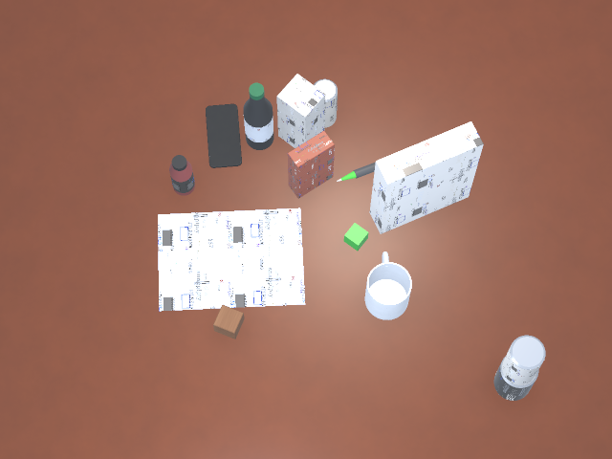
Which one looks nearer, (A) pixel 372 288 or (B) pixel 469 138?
(B) pixel 469 138

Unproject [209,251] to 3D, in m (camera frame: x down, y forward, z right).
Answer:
(0.044, 3.013, -0.198)

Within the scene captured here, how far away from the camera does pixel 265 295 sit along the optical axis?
2.979 m

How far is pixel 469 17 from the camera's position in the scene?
3.202m

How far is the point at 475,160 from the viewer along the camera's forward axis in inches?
112.65

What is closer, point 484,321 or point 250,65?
point 484,321

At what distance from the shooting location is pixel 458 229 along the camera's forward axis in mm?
3030

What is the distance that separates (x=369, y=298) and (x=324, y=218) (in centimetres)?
22.8

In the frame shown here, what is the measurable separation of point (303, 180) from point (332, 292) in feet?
0.772

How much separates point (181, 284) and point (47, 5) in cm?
71.7

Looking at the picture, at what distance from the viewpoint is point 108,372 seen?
292.3 centimetres

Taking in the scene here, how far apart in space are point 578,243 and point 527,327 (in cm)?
21.4

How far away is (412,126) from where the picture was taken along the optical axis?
3111mm

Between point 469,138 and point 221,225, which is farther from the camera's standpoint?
point 221,225

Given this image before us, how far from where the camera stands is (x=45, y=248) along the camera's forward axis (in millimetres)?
3015

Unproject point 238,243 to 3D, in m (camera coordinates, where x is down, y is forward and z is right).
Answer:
(0.029, 3.019, -0.139)

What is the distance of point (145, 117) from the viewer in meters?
3.118
